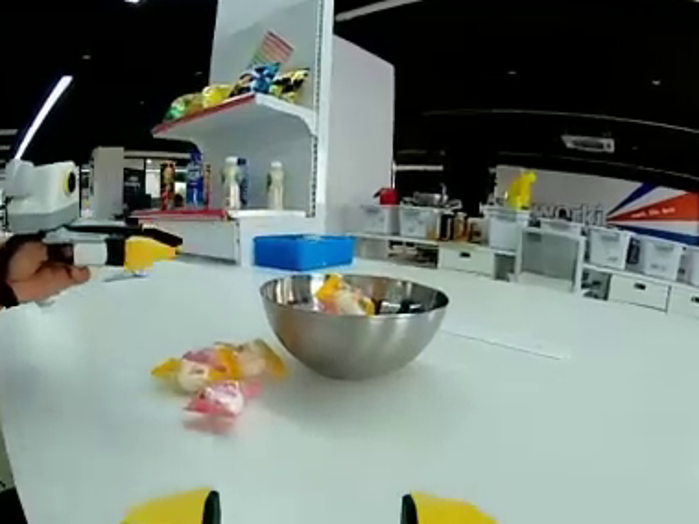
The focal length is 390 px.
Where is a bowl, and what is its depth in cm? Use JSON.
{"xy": [355, 323], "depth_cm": 32.4}
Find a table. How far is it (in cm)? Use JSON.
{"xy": [598, 434], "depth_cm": 28.0}
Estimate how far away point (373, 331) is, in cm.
32.8
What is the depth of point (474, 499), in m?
0.222
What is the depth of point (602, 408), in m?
0.325
